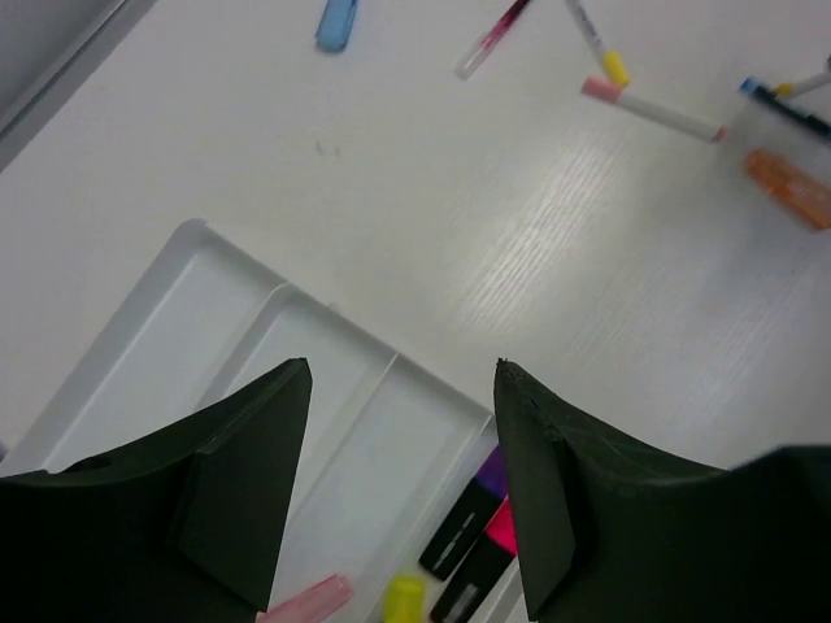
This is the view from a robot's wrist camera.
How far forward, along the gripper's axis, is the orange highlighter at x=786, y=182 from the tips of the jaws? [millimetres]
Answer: Approximately 259 mm.
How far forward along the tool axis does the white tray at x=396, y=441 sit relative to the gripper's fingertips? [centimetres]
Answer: Approximately 9.2 cm.
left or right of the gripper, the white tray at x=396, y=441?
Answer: I'm going with left.
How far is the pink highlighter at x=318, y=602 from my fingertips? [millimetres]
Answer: The fingertips are 293 mm from the pink highlighter at x=318, y=602.
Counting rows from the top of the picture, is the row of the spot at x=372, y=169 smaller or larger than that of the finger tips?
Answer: The row number is smaller for the spot at x=372, y=169.
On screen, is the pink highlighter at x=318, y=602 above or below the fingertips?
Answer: In the shot, the pink highlighter at x=318, y=602 is below the fingertips.
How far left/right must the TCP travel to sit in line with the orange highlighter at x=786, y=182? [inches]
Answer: 12.0 in to the right to line up with the orange highlighter at x=786, y=182.
